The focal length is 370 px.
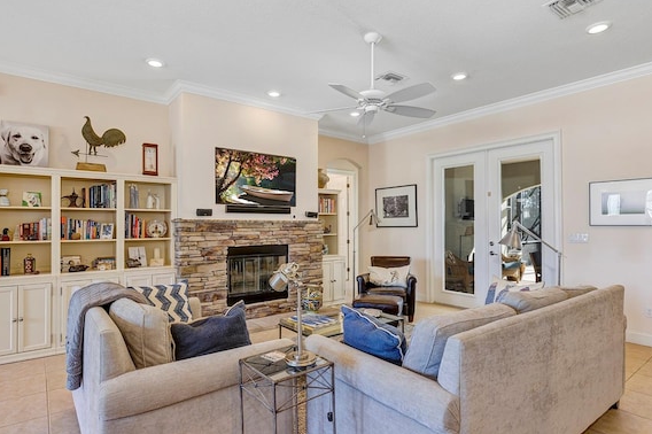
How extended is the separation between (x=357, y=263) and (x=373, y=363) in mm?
5226

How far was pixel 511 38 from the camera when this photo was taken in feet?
11.3

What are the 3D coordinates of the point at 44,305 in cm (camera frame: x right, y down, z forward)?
(-287, 91, 369)

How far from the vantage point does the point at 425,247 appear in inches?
245

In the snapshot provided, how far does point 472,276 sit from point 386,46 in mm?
3686

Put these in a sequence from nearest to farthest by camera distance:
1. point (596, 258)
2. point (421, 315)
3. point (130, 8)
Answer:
point (130, 8) < point (596, 258) < point (421, 315)

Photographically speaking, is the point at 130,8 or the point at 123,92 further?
the point at 123,92

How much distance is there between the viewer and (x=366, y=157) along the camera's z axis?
720 centimetres

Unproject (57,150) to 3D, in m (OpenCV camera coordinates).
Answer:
(-3.08, -0.76, 4.18)

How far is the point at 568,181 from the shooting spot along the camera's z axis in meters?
4.59

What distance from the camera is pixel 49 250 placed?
4.10 m

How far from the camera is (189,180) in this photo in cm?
450

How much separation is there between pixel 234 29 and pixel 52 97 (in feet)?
8.21

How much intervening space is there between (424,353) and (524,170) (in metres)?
4.32

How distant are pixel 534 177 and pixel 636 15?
2.24m

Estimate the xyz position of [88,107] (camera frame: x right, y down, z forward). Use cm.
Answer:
(-284, -131, 438)

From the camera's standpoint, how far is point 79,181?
14.1 ft

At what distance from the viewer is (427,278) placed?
20.3ft

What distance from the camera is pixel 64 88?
4.23 m

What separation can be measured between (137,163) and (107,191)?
0.57 m

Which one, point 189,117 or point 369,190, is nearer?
point 189,117

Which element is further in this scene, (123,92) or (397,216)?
(397,216)

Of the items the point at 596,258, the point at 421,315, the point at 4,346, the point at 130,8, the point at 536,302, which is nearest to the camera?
the point at 536,302
